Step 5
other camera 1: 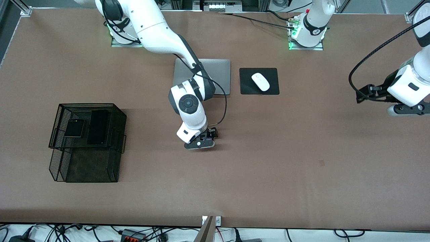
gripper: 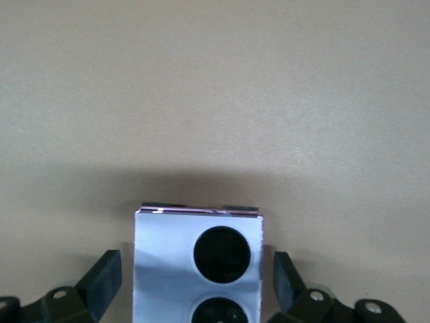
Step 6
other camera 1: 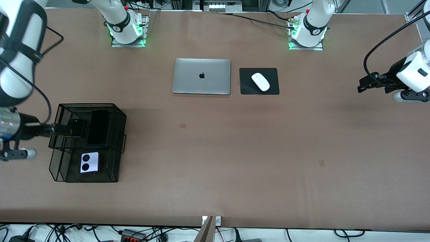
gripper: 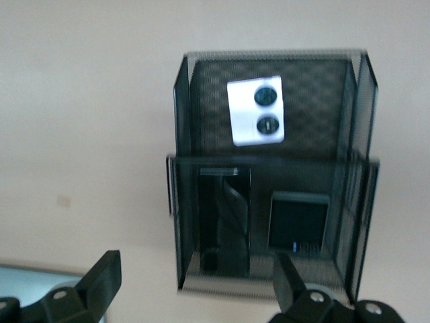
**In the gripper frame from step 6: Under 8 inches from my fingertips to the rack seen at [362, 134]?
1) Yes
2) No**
2

